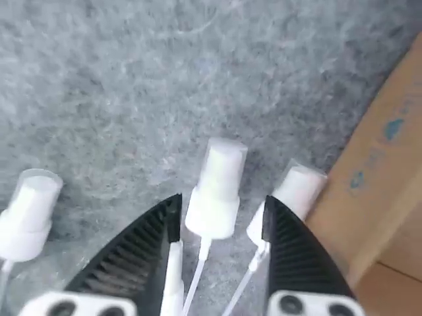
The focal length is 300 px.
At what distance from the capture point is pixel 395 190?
0.309 feet

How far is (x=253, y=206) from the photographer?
150 millimetres

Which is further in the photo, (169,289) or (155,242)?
(169,289)

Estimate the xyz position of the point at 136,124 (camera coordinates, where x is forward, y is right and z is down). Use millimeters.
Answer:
(141, -38, -16)

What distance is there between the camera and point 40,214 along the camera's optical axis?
0.149 meters

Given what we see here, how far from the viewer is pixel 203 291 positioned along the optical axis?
167 mm

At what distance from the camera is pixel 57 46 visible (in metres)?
0.133

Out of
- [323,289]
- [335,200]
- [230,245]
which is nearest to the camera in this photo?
[323,289]

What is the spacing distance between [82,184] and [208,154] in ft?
0.225

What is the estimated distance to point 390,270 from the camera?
0.506 ft

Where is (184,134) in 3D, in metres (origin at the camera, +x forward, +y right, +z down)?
(0.141, -0.016, -0.011)

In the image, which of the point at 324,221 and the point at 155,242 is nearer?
the point at 155,242

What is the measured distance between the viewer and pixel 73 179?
0.495ft

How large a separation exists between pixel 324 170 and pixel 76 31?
129mm

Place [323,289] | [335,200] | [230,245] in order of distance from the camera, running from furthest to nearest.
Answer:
[230,245] → [335,200] → [323,289]

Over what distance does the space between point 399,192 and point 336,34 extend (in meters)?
0.072

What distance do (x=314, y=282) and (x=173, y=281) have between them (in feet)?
0.312

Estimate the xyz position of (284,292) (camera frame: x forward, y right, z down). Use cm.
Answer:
(8.0, 1.8, 3.6)

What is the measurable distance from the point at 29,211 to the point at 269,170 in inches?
4.72

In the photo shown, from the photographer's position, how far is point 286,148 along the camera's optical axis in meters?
0.141

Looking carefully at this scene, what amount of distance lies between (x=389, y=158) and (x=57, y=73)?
142mm

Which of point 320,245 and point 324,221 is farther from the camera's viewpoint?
point 324,221

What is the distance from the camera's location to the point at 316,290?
0.081 metres
